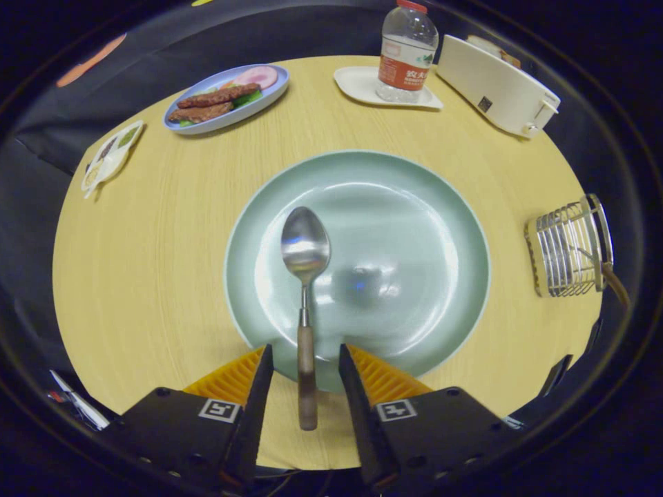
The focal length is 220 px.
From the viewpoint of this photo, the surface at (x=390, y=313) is 163 mm away.
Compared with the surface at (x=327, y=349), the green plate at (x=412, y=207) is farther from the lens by 27 mm.
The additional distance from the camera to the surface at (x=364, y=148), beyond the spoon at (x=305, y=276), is 45 mm.
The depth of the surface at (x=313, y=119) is 225 mm.
